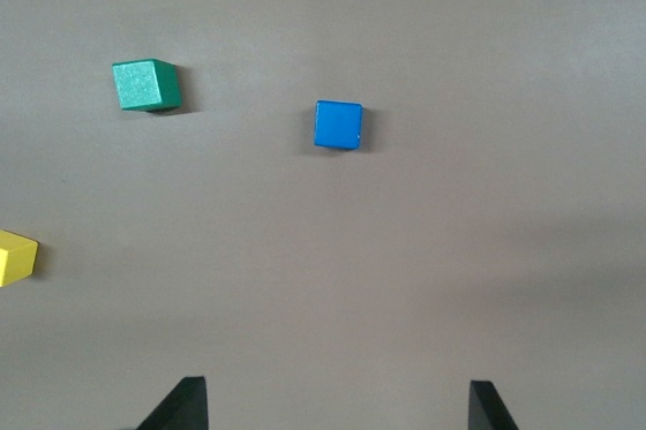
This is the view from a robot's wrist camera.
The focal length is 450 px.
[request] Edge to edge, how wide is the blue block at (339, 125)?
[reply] 5.2 centimetres.
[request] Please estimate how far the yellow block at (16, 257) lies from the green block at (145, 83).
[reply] 27.7 centimetres.
